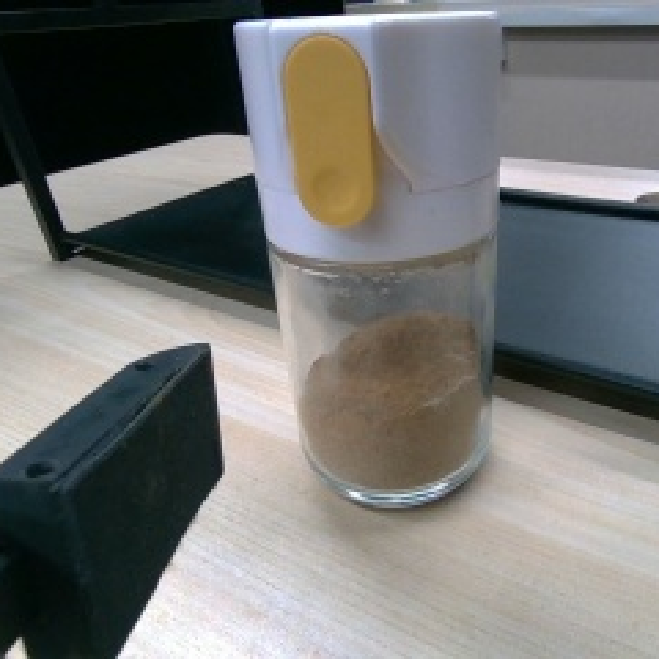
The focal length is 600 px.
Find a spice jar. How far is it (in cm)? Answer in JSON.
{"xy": [369, 89], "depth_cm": 13.0}
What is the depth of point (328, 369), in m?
0.178
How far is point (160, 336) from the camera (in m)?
0.314
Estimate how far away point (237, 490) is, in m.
0.216
